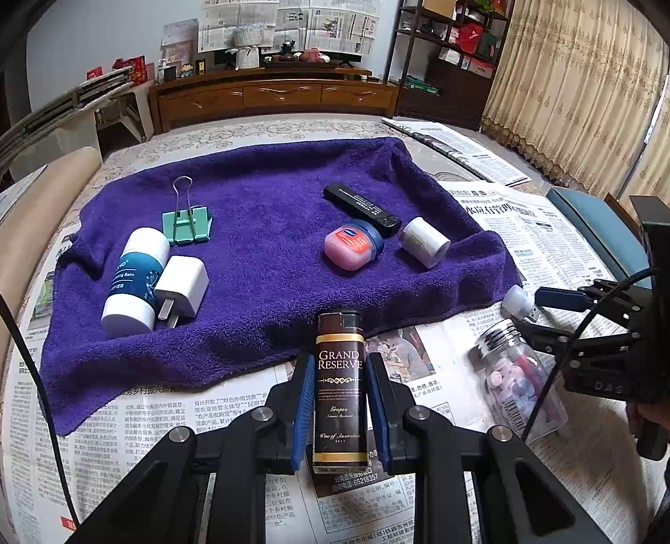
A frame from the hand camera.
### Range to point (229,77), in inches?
57.1 inches

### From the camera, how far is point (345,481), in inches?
4.3 inches

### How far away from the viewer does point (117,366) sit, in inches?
4.2 inches

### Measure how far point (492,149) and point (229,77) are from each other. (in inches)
84.6 inches

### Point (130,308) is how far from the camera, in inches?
4.8 inches

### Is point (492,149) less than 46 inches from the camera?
No

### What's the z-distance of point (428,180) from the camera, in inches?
9.9 inches

